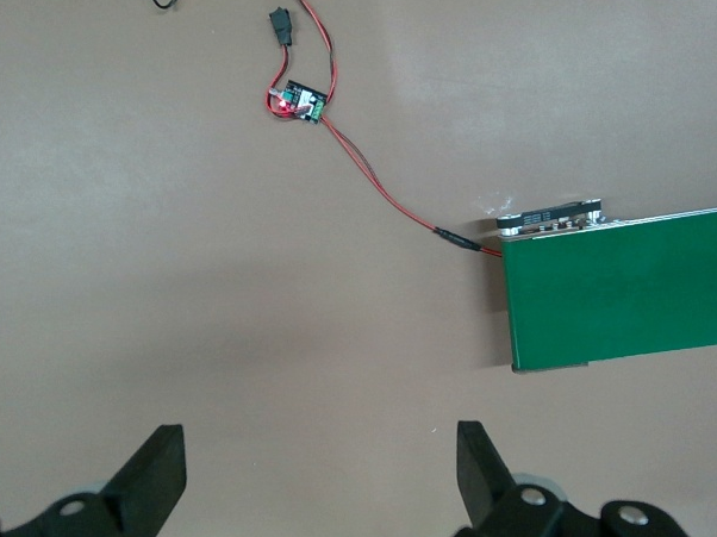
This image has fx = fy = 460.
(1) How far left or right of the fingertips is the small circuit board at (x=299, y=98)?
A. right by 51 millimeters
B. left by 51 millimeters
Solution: B. left by 51 millimeters
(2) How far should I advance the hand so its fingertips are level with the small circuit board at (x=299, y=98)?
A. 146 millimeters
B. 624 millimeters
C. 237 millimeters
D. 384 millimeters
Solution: D. 384 millimeters
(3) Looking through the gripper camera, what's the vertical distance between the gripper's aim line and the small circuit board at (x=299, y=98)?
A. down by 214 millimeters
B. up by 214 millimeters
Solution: B. up by 214 millimeters
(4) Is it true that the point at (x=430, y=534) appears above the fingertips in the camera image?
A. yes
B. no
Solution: B. no
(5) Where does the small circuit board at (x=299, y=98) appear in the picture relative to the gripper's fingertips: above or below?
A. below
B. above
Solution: B. above
